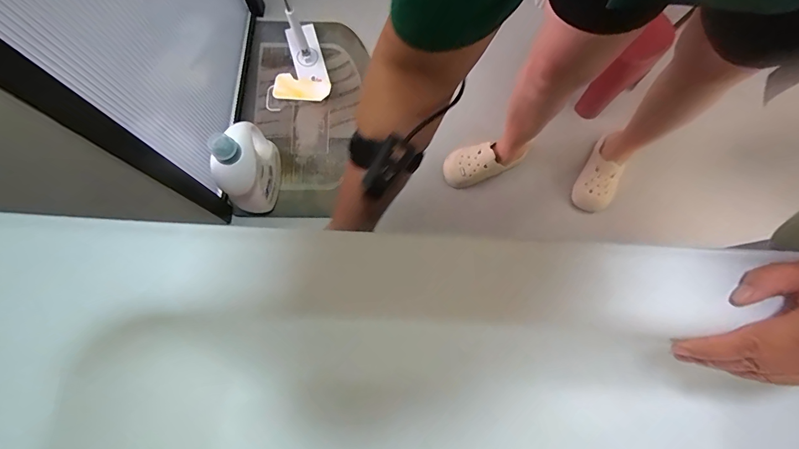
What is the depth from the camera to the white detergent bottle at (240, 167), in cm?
99.5
